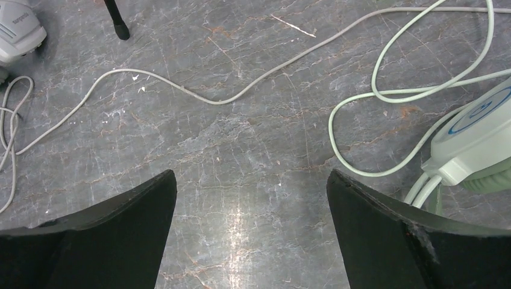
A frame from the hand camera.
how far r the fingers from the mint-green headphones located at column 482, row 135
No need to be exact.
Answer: 15 cm.
